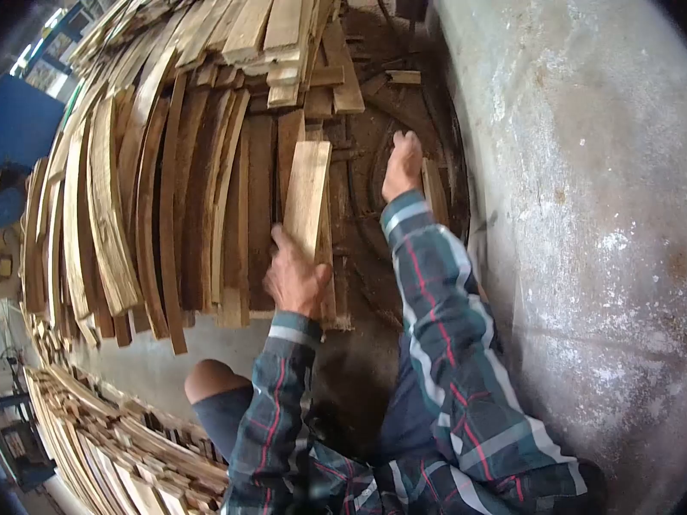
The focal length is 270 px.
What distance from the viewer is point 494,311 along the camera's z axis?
0.423 m

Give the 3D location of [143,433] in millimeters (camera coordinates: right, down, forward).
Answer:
(-562, 479, 450)

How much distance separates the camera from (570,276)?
21.9 centimetres

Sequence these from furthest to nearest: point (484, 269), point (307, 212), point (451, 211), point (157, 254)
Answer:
point (451, 211) > point (484, 269) > point (307, 212) > point (157, 254)

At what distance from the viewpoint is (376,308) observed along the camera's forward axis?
1.995 feet

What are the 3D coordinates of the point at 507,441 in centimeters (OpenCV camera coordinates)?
(13.2, 14.6, 14.3)

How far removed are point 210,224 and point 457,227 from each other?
515mm

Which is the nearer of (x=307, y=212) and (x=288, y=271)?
(x=288, y=271)

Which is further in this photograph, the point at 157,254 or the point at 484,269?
the point at 484,269

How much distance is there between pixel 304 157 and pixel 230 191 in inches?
5.14

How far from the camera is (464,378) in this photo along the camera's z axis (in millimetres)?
217

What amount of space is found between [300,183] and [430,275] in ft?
0.776

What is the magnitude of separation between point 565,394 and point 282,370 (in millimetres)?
346

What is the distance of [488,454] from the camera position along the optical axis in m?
0.147

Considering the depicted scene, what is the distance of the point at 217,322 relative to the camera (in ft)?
1.255

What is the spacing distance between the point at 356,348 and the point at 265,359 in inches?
13.31

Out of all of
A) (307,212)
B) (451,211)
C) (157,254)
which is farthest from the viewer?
(451,211)

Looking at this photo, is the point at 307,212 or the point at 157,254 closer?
the point at 157,254

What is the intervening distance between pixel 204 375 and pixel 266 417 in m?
0.209

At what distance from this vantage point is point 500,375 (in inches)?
8.02

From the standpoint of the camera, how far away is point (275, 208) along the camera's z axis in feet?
1.476

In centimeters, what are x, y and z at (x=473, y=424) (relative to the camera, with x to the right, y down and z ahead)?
(11.0, 14.0, 17.0)

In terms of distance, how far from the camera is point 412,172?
13.99 inches
